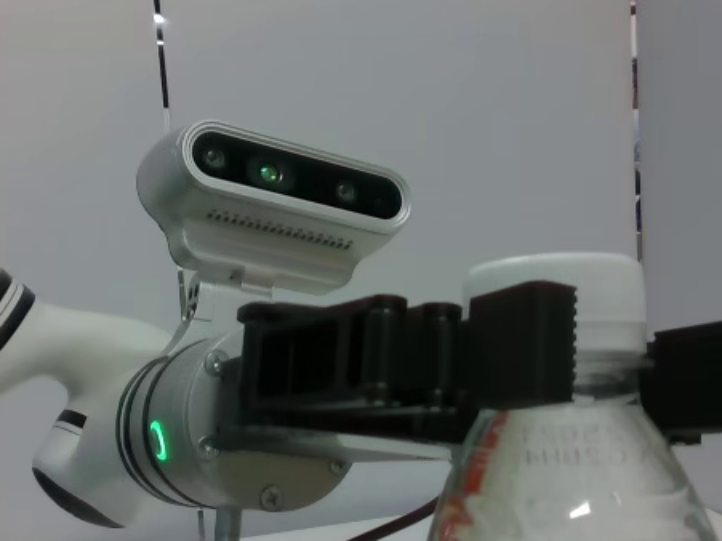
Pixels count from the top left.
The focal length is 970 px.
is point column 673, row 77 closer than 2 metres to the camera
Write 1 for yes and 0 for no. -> 1
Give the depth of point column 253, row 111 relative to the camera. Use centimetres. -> 80.6 centimetres.
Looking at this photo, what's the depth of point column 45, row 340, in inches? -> 16.4 inches.
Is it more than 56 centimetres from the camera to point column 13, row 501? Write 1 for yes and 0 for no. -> 1
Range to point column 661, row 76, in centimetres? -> 82.7 centimetres.
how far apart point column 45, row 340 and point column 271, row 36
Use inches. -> 17.8 inches.
